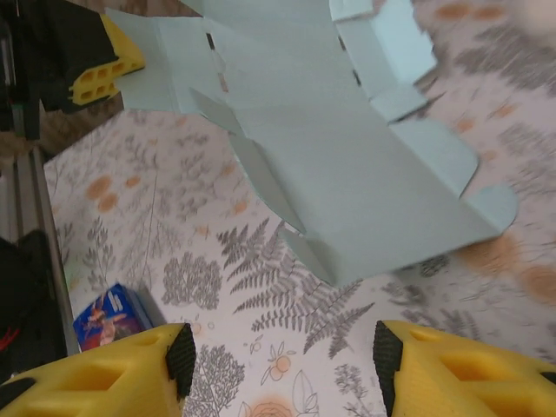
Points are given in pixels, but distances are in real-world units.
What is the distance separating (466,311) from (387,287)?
0.053 metres

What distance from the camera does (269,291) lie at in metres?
0.277

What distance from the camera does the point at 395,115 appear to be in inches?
13.13

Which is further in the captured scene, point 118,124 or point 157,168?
point 118,124

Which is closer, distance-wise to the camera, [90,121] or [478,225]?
[478,225]

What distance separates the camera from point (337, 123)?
317 millimetres

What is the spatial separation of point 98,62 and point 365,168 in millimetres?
210

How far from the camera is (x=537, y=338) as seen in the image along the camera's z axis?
0.203 metres

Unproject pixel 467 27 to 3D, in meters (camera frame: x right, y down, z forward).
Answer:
(0.216, -0.208, 0.386)

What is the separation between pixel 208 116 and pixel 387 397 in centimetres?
22.8

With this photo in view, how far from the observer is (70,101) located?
0.765ft

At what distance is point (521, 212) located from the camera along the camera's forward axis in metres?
0.248

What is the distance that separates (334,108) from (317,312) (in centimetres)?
19.2

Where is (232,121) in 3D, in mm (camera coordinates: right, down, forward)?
(-39, -71, 277)

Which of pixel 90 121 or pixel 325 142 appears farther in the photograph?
pixel 90 121

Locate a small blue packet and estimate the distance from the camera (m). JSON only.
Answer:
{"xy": [112, 317], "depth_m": 0.275}

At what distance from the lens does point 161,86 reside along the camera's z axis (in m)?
0.267

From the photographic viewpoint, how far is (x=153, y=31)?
0.277m
